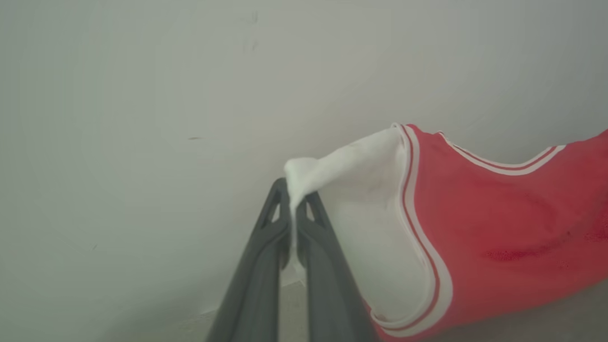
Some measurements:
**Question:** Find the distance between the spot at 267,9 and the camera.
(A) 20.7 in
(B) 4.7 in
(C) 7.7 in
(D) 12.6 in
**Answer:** D

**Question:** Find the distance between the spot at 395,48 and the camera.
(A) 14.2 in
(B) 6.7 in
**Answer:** A

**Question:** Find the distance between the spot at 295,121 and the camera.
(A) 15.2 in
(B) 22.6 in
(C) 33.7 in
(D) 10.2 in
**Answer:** A

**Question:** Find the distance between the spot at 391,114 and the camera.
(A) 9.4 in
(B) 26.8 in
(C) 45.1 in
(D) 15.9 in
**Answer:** D

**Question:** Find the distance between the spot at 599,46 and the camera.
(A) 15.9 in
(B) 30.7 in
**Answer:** A

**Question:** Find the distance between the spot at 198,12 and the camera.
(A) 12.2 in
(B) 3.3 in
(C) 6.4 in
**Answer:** A

